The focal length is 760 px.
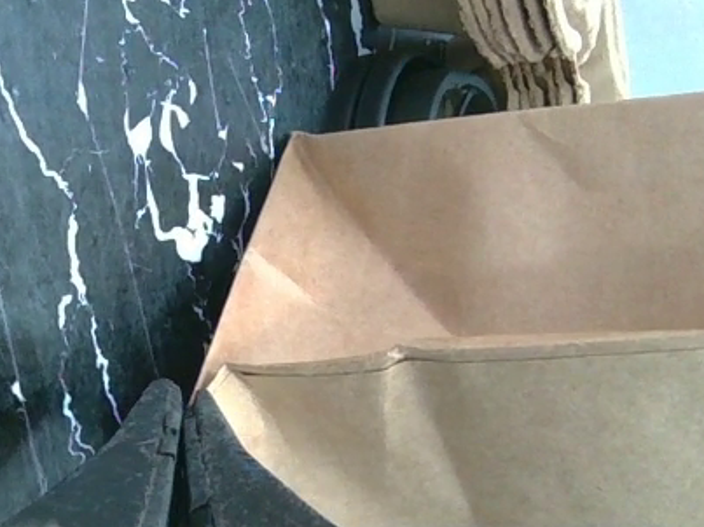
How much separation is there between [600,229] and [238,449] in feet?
0.448

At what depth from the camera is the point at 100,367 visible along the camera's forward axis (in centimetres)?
15.9

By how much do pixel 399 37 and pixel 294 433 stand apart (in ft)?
0.605

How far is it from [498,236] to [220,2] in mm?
97

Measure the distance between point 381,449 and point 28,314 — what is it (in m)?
0.082

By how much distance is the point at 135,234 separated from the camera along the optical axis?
0.560 feet

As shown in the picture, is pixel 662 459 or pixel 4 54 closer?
pixel 4 54

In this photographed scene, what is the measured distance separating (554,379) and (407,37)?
0.178 metres

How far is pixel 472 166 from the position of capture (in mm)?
214

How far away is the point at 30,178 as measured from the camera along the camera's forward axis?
142 mm

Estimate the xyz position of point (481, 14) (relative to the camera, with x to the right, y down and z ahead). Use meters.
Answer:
(0.038, -0.076, 0.248)

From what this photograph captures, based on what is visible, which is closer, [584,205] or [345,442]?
[345,442]

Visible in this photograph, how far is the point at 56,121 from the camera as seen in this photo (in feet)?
0.489

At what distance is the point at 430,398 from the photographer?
170 millimetres

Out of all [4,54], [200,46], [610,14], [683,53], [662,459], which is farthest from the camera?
[683,53]

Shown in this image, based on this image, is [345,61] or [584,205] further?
[345,61]

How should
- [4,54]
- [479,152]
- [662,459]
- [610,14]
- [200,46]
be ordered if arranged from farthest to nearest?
[610,14] > [479,152] > [200,46] > [662,459] > [4,54]

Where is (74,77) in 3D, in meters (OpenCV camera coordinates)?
(-0.058, -0.040, 0.153)

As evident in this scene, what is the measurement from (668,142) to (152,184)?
12.5 centimetres

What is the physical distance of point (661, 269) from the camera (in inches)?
8.33

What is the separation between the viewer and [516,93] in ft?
0.951

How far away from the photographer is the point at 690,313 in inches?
8.46

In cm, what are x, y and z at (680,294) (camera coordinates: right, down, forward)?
(8.2, 0.8, 21.3)
